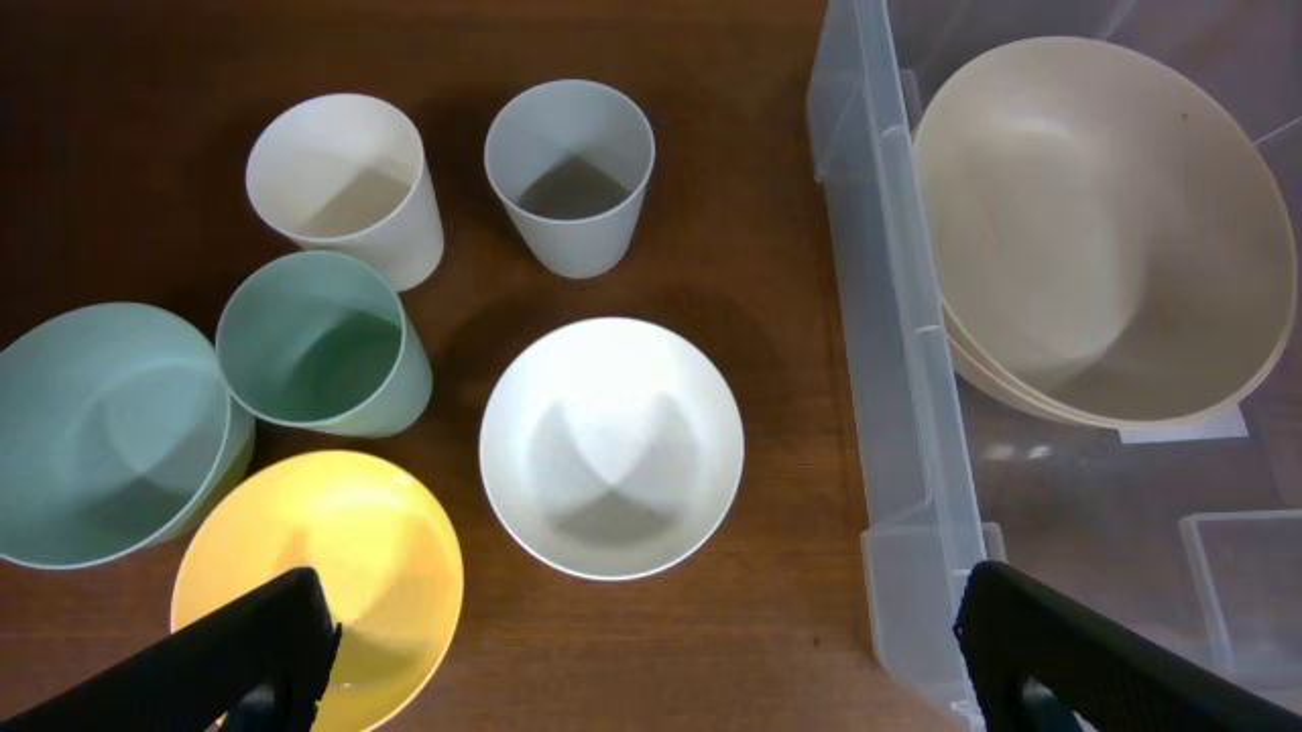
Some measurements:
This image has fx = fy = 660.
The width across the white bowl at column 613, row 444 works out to 121 millimeters.
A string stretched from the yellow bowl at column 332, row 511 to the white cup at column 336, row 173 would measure 172 millimeters.
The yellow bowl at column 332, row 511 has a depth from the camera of 325 millimeters.
